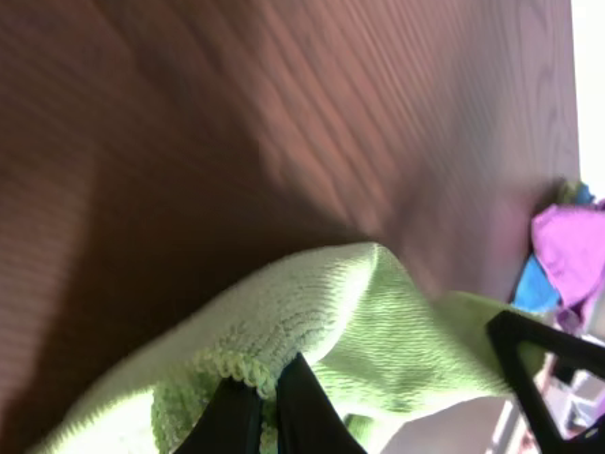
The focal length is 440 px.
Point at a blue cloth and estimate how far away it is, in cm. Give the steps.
Location: (536, 299)
Edges: (519, 280), (558, 292)
Size in the image = sqrt((558 - 519)^2 + (292 - 280)^2) = 41 px
True size ≈ 5.7 cm
Distance from the camera = focal length * true size / size in the image = 440 * 5.7 / 41 = 61.2 cm
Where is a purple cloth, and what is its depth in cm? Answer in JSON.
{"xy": [575, 229], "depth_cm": 57.8}
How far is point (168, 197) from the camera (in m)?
0.159
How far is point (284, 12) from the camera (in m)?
0.175
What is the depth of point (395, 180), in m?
0.279
